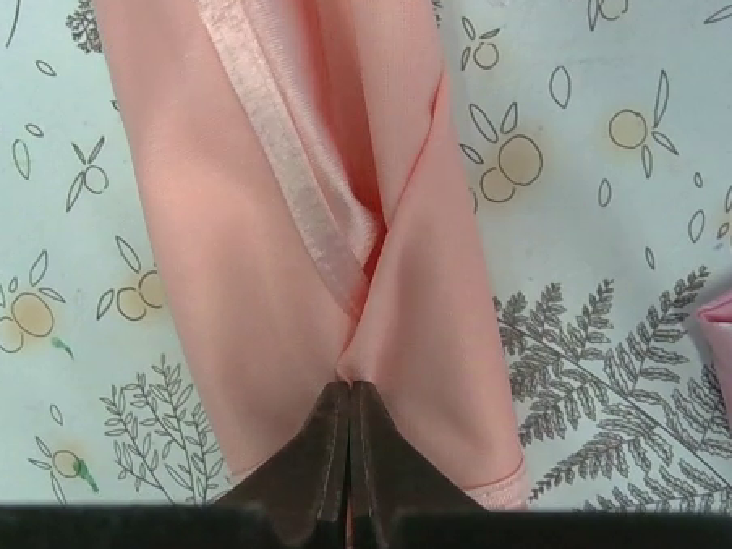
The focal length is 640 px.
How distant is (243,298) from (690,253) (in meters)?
0.102

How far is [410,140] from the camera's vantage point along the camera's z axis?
0.133 m

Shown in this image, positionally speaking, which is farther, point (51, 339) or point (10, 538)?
point (51, 339)

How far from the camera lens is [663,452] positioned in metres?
0.152

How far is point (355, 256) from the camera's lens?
0.457 feet

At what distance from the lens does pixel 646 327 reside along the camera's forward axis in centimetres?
14.9

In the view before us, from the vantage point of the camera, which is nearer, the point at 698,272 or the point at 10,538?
the point at 10,538

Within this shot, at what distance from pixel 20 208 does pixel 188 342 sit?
6.4cm

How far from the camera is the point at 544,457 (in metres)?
0.156

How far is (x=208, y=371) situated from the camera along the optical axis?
0.477 ft

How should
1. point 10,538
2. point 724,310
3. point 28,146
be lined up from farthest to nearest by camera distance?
1. point 28,146
2. point 724,310
3. point 10,538

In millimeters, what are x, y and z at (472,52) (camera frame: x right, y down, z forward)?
(24, -50, 146)

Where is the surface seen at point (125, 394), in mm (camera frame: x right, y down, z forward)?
(-65, 32, 169)

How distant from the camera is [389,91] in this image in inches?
5.19

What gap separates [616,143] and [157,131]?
4.01 inches

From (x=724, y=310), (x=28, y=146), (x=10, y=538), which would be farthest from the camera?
(x=28, y=146)

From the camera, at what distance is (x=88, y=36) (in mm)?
158

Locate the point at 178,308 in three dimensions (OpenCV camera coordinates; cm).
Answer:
(-4.2, 0.8, 14.3)

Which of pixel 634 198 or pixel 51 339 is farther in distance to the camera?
pixel 51 339

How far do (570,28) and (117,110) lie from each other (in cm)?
10.8

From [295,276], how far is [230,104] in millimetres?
40

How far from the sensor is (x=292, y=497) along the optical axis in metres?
0.079

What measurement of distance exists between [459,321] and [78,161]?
0.342ft
